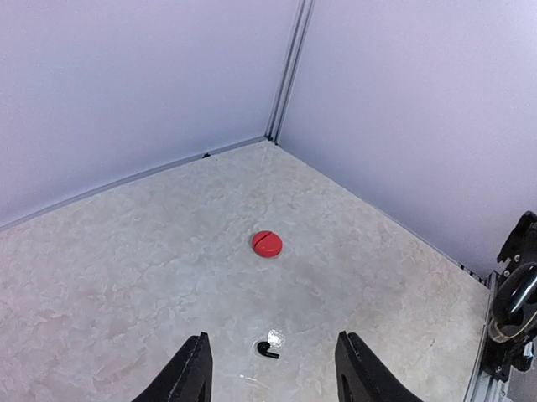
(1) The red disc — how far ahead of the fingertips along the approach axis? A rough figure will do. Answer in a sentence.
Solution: I'd say 336 mm.
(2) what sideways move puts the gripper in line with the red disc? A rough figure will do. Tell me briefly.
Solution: From here, 3 mm left.
